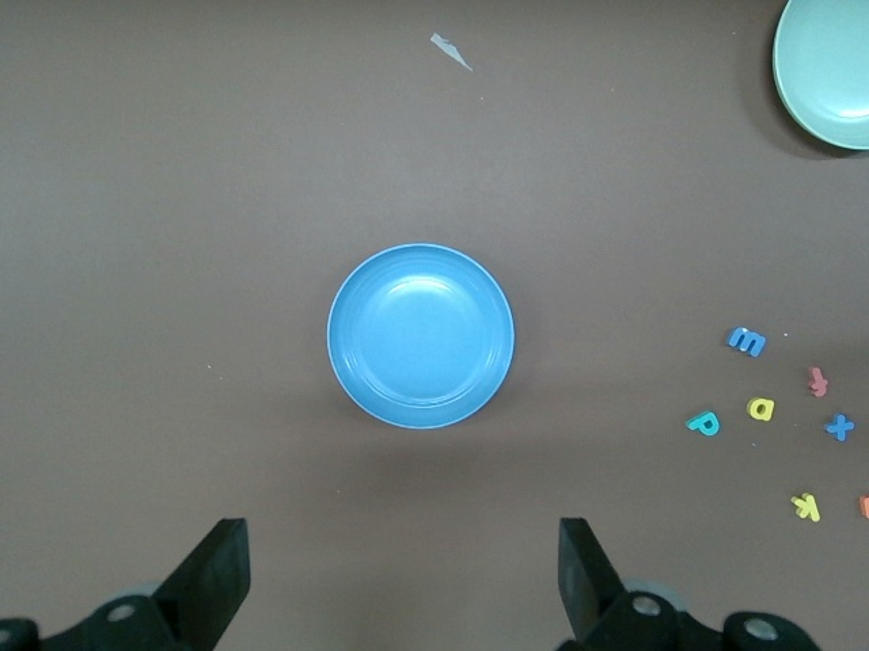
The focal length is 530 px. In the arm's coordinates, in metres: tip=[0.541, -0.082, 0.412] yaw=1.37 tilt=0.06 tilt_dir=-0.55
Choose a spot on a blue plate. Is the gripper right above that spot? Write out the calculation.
Blue plate: at (421, 319)
Spot straight below the gripper: (436, 334)
Offset right in the image ≈ -0.016 m
Offset up in the image ≈ 0.017 m
Image right, in the arm's axes = (cos(yaw), sin(yaw)) = (cos(1.37), sin(1.37)) = (0.199, 0.980)
Image up, in the arm's axes = (-sin(yaw), cos(yaw)) = (-0.980, 0.199)
Move = offset right · image right + offset up · image up = -0.016 · (0.199, 0.980) + 0.017 · (-0.980, 0.199) = (-0.020, -0.012) m
Target = tip + move = (0.541, -0.082) + (-0.020, -0.012) = (0.521, -0.094) m
Length of the move = √((-0.020)² + (-0.012)²) = 0.023 m
Lined up (within 0.02 m)? 0.023 ≥ 0.02, so no
